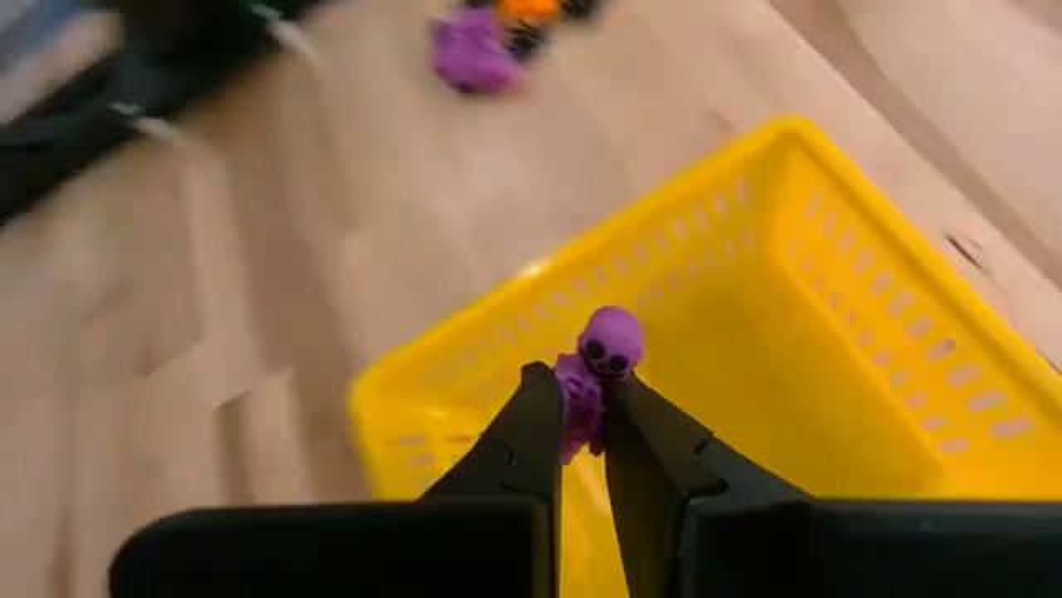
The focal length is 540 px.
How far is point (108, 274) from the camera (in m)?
0.316
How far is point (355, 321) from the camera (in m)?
0.242
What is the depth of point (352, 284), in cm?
25.0
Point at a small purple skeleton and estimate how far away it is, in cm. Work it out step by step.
Position in the image: (473, 60)
Edge pixels: (435, 70), (501, 39)
Size in pixels = √((501 - 435)² + (70 - 39)²) = 73 px
Actual size ≈ 3.7 cm
Distance = focal length × actual size / size in pixels = 540 × 3.7 / 73 = 27.4 cm
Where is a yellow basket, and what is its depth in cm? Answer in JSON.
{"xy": [832, 349], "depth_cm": 17.1}
